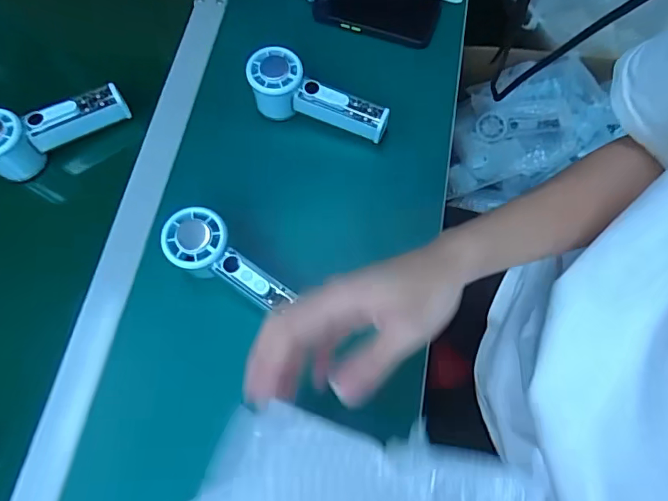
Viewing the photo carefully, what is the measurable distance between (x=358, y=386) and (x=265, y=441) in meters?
0.06

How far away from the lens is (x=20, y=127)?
0.49 metres

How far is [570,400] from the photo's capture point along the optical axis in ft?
1.17

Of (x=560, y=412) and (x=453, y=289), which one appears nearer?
(x=453, y=289)

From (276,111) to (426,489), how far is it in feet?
1.26

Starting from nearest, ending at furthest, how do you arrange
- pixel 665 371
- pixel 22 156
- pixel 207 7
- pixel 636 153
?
1. pixel 665 371
2. pixel 636 153
3. pixel 22 156
4. pixel 207 7

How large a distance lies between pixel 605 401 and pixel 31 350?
30.94 inches

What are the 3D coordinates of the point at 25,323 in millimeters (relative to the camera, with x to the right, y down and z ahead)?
(-467, 109, 758)

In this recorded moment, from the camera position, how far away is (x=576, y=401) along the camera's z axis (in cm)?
35.0

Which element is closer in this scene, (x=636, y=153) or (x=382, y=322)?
(x=382, y=322)

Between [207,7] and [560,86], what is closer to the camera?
[207,7]

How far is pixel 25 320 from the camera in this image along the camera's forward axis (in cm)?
75.7

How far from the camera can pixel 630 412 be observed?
30.6cm

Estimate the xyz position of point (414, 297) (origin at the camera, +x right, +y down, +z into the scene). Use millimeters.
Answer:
(52, 29, 297)

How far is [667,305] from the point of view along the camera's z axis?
0.27 metres

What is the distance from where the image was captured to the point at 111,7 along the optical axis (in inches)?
25.54

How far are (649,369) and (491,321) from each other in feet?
0.78

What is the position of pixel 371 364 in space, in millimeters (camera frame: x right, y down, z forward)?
(23, 66, 279)

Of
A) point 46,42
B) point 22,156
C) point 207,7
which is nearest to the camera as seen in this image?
point 22,156

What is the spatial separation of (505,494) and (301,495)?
5.63 inches

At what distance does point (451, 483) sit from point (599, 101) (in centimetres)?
77.3

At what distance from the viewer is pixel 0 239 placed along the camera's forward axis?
715mm

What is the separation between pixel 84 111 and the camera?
51.5 cm
